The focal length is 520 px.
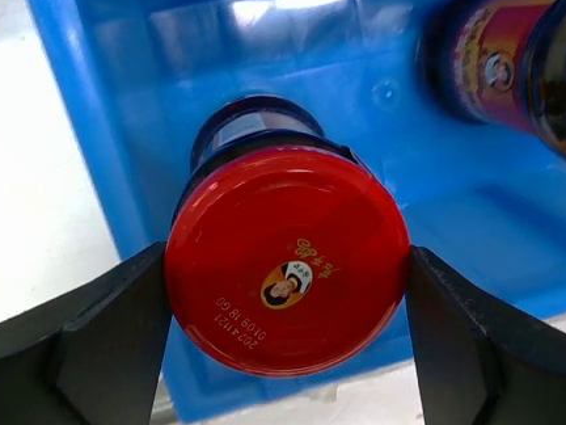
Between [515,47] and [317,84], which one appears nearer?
[515,47]

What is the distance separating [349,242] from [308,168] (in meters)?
0.022

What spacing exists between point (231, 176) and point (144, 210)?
48 mm

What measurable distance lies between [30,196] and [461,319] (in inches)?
9.10

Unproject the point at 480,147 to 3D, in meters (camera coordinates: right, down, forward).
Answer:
(0.110, -0.036, 0.281)

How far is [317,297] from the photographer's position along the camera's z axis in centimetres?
13.5

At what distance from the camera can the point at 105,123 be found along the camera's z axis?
14.5 cm

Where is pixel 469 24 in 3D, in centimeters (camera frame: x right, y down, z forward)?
(7.9, -7.9, 21.0)

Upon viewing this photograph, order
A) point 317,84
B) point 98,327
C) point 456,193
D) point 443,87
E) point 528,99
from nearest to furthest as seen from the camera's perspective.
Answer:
point 98,327 < point 528,99 < point 443,87 < point 317,84 < point 456,193

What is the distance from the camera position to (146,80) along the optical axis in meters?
0.228

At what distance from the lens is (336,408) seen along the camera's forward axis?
12.77 inches

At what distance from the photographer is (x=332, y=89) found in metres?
0.260

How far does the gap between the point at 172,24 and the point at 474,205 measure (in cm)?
17.6

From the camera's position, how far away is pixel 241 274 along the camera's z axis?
0.428 ft

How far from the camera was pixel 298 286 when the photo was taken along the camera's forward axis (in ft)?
0.438

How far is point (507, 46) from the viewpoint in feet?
0.584

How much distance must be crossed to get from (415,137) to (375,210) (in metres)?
0.158

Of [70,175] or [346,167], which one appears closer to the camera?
[346,167]

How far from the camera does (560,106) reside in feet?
0.491

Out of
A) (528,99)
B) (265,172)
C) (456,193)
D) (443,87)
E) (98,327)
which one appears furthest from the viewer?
(456,193)

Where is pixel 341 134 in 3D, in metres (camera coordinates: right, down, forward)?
(0.031, -0.041, 0.268)

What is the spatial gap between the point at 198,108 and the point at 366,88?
86mm

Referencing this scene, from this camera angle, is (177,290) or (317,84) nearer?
(177,290)
